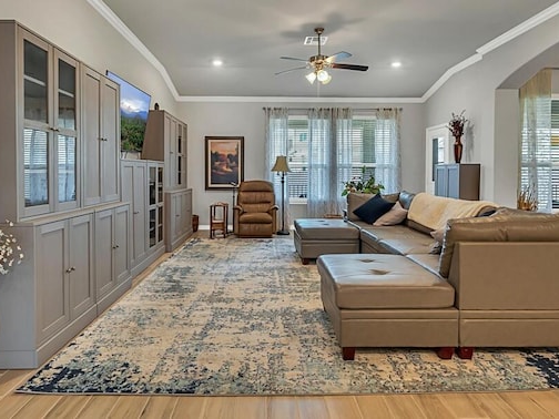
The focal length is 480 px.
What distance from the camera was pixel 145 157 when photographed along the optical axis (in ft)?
21.8

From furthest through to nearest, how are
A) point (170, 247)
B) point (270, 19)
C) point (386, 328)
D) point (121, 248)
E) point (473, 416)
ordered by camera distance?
point (170, 247) > point (270, 19) > point (121, 248) > point (386, 328) > point (473, 416)

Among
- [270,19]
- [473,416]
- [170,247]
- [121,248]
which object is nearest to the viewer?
[473,416]

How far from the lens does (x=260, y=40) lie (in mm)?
6481

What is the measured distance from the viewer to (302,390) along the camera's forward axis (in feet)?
8.13

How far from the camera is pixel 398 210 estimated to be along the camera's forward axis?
244 inches

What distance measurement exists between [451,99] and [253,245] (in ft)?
13.6

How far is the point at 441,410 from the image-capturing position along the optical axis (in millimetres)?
2298

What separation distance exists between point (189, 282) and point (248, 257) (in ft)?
5.14

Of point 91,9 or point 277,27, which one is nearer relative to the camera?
point 91,9

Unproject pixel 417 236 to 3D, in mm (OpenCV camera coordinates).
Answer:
(1471, 290, 5111)

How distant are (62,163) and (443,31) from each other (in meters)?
5.01

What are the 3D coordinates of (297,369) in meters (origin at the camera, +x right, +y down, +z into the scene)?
(0.10, 0.92, 2.74)

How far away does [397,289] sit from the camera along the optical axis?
9.42 ft

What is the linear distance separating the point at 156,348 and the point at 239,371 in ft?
2.14

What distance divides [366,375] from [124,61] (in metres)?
4.97

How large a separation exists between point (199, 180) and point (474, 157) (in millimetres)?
5037

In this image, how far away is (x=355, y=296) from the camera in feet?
9.39

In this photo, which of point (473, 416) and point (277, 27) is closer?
point (473, 416)

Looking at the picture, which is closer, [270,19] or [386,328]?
[386,328]

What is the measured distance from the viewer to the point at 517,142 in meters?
6.49

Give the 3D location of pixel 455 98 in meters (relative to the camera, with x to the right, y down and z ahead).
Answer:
(2.90, -1.84, 7.92)

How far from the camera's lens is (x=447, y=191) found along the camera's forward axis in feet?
23.5
